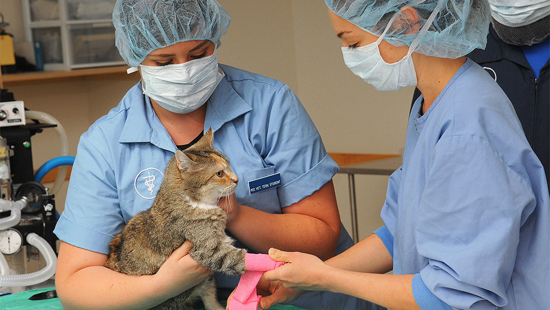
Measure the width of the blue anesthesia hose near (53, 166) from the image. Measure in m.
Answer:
roughly 0.024 metres
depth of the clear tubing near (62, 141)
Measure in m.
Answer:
The clear tubing near (62, 141) sits about 2.303 metres away.
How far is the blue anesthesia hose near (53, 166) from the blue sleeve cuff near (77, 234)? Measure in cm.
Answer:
Looks like 69.3 centimetres.
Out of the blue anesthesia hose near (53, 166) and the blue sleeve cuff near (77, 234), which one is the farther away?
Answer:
The blue anesthesia hose is deeper.
